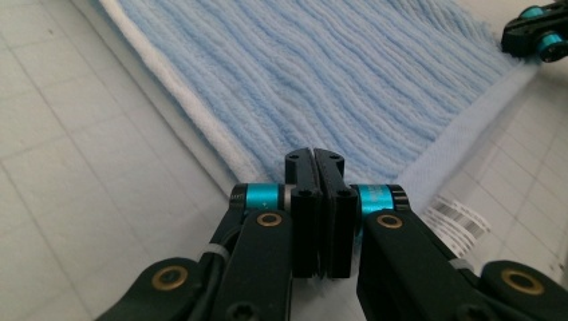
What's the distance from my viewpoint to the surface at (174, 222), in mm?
97
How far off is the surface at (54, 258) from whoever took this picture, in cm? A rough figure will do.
8
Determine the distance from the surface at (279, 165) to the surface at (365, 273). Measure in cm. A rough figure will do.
6
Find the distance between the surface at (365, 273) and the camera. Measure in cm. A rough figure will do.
7
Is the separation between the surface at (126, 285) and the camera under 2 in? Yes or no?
no
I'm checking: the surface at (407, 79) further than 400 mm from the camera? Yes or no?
no
